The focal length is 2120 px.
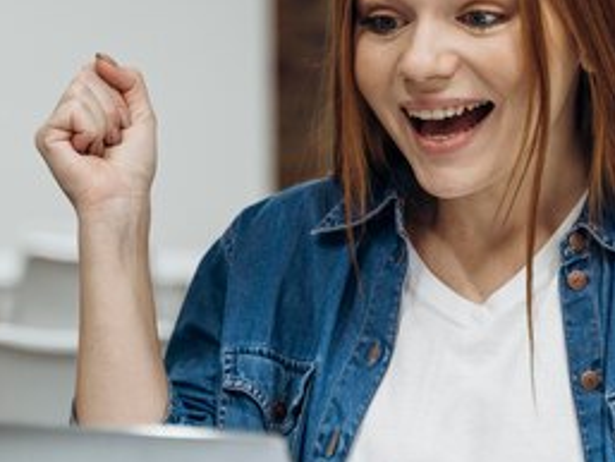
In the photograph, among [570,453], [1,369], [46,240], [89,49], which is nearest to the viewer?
[570,453]

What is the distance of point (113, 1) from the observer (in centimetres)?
605

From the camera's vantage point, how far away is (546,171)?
1662 mm

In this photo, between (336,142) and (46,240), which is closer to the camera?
(336,142)

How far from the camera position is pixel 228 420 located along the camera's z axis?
5.39ft

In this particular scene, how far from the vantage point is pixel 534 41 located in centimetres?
155

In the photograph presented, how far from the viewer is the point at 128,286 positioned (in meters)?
1.61

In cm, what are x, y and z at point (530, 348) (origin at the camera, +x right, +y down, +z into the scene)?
(17, 9, 159)

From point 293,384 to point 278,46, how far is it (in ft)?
25.5

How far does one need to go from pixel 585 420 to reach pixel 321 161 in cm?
36

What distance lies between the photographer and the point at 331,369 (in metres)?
1.63

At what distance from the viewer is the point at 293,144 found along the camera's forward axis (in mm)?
9241

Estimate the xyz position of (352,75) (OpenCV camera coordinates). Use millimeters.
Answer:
(35, -119, 1628)

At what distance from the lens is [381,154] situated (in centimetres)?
170

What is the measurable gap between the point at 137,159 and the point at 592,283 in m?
0.36

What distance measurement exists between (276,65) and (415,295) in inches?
301

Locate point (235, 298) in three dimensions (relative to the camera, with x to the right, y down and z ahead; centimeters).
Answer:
(-6, 5, 167)

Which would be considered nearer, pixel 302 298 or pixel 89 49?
pixel 302 298

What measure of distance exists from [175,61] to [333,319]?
4.51m

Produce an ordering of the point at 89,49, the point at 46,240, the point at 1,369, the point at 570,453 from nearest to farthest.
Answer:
the point at 570,453
the point at 1,369
the point at 46,240
the point at 89,49

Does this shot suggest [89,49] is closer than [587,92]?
No

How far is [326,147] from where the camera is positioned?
1.74m

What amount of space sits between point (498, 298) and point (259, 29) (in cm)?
464
